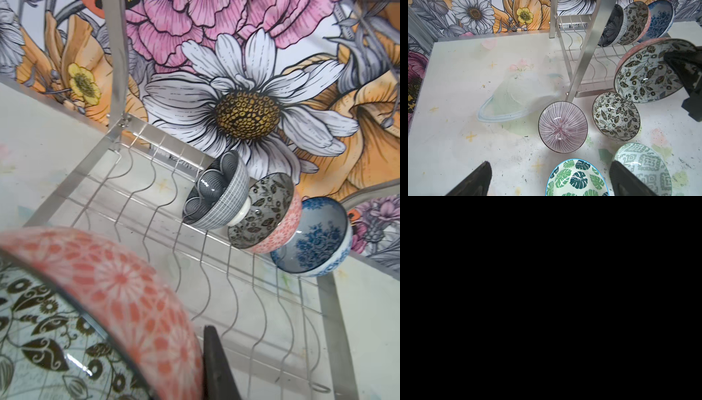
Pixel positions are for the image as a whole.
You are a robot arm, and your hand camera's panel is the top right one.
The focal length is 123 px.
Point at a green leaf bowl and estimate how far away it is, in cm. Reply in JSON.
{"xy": [575, 187], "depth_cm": 27.5}
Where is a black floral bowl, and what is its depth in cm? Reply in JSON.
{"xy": [616, 116], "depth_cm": 34.5}
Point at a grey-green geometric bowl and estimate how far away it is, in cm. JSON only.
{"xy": [646, 164], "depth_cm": 28.0}
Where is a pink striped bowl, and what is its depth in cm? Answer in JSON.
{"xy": [562, 126], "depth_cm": 32.7}
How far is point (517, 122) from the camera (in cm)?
33.8
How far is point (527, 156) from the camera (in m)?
0.30
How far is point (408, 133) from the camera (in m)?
0.31
